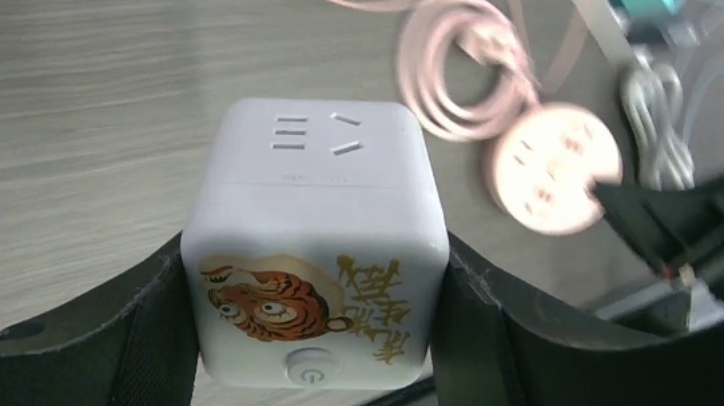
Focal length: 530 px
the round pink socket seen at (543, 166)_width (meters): 0.101
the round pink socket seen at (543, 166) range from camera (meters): 0.409
